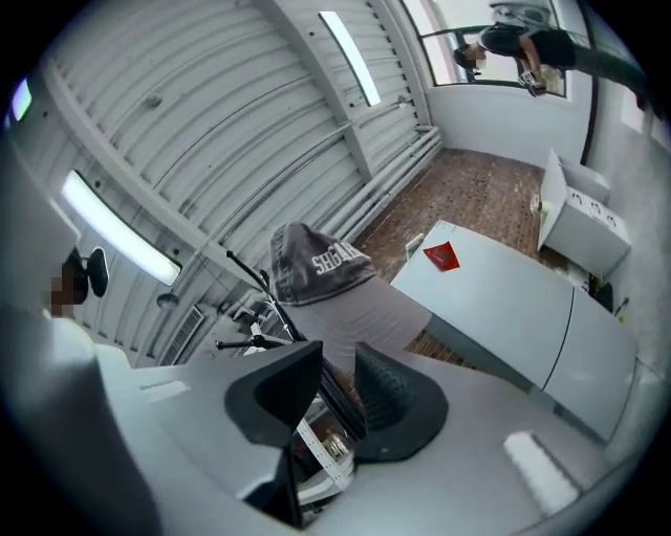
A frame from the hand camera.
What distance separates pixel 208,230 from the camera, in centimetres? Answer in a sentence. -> Measured from the camera, pixel 208,230 is 122.9 cm away.
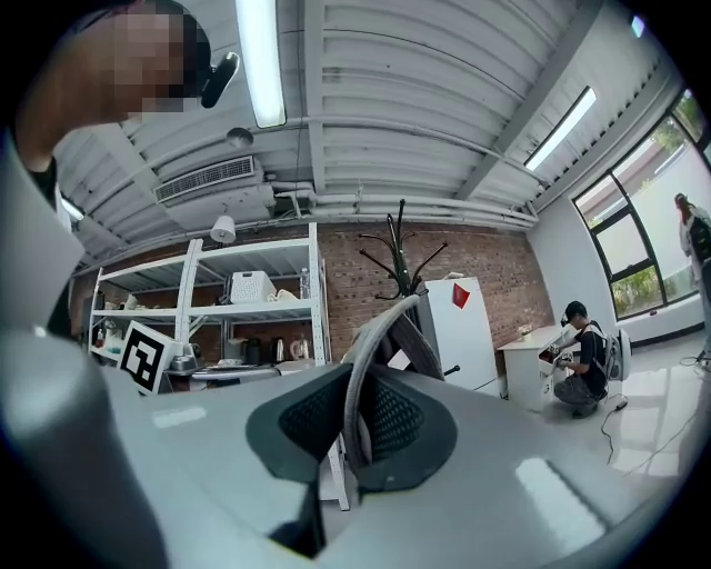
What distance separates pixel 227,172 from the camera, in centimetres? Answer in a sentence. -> Measured from the camera, pixel 227,172 is 111.2 cm away.
